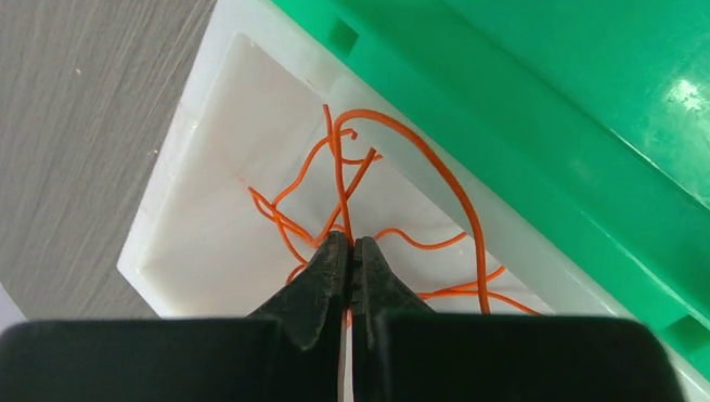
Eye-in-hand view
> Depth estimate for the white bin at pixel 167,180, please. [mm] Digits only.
145
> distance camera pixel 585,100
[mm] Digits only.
149
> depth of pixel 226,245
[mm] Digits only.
190
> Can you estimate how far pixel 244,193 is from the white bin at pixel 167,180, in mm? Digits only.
45
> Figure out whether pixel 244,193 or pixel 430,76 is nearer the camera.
pixel 430,76
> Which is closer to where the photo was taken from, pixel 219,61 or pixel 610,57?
pixel 219,61
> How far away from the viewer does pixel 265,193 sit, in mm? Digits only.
202
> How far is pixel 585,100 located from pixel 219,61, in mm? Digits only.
113
